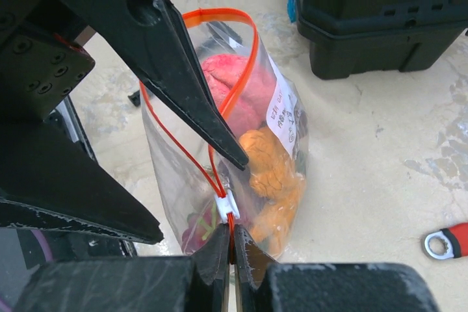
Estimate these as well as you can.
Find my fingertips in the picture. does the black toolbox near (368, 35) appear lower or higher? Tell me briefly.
In the picture, the black toolbox near (368, 35) appears higher than the fingertips.
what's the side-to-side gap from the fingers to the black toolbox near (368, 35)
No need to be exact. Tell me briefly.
16 cm to the right, roughly.
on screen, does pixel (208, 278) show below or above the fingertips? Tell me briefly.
In the camera image, pixel (208, 278) is below the fingertips.
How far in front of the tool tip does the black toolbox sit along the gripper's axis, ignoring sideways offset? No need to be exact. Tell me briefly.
Estimated 25 cm.
